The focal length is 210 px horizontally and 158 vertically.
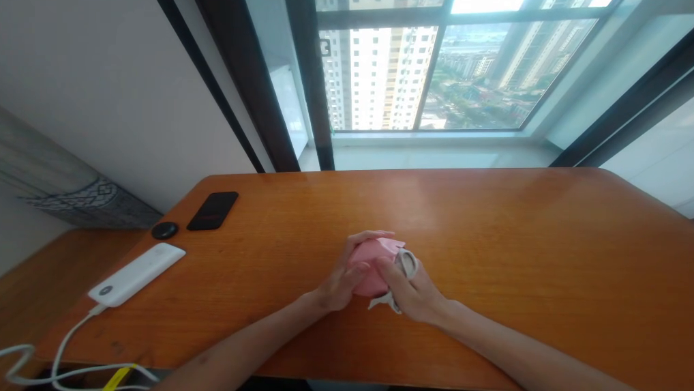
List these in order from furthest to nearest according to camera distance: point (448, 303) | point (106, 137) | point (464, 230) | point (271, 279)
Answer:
point (106, 137) > point (464, 230) > point (271, 279) > point (448, 303)

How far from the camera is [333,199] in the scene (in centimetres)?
55.2

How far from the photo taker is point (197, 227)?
514 millimetres

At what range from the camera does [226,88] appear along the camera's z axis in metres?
0.527

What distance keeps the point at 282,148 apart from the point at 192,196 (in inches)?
13.27

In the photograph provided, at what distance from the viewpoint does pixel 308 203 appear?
1.802 ft

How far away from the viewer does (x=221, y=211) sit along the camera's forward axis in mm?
550

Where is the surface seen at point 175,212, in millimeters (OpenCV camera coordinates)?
(-461, 61, 563)

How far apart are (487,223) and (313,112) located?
1.977ft

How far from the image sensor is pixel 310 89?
1.997 ft

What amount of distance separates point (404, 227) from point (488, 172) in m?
0.405

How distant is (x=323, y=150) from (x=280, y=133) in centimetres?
15.0

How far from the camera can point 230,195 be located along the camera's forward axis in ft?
1.973

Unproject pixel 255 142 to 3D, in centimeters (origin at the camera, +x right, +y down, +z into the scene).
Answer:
(-27.6, -20.9, 66.4)

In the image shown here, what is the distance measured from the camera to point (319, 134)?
70.5 cm

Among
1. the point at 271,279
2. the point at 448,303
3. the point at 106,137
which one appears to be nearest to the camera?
the point at 448,303

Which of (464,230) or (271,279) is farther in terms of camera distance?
(464,230)

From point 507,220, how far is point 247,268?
0.569 meters

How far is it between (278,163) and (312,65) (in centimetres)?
38.1

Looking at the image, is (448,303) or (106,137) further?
(106,137)

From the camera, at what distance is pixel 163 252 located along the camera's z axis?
426 mm

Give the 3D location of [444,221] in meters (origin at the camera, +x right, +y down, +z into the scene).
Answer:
(0.219, 0.077, 0.466)
